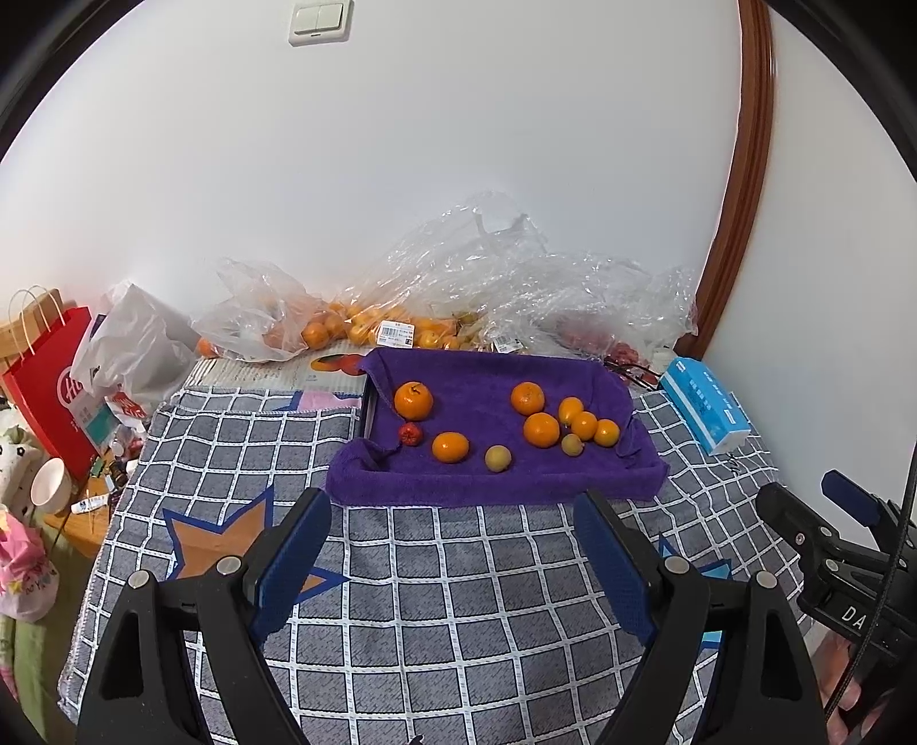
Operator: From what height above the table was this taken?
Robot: It's 0.280 m up.
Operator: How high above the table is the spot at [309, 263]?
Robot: Its height is 0.101 m.
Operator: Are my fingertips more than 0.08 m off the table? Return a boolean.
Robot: true
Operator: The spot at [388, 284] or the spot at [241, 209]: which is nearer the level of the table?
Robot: The spot at [388, 284] is lower.
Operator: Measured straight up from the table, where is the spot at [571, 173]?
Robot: It's 0.294 m up.
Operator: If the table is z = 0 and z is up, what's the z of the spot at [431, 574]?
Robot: It's 0.000 m up.
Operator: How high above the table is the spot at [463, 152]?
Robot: It's 0.293 m up.
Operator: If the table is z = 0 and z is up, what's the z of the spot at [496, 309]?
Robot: It's 0.080 m up.
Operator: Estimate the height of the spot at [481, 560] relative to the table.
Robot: Its height is 0.000 m.
